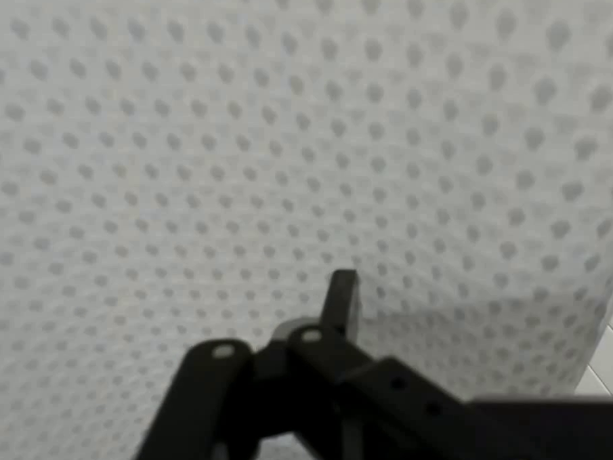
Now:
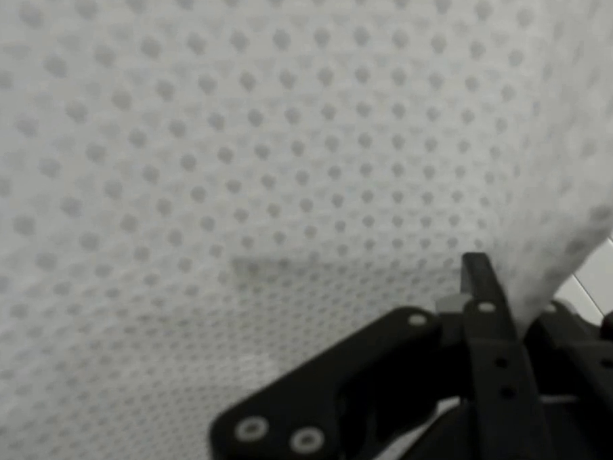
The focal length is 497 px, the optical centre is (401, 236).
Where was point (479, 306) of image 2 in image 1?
on the gripper
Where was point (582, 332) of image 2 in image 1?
on the gripper
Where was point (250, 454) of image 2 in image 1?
on the gripper
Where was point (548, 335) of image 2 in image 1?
on the gripper
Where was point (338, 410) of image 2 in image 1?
on the gripper
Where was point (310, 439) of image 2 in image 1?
on the gripper
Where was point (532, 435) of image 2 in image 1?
on the gripper
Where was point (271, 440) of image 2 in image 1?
on the gripper
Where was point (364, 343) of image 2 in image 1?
on the gripper
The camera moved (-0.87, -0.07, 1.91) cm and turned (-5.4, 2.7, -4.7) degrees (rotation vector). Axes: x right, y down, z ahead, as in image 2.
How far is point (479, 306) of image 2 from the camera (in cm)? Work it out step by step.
Same point in image 1: it moves with the camera, so can't triangulate
Estimated depth ≈ 12.9 cm
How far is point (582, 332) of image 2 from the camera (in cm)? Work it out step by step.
Same point in image 1: it moves with the camera, so can't triangulate
Estimated depth ≈ 11.8 cm
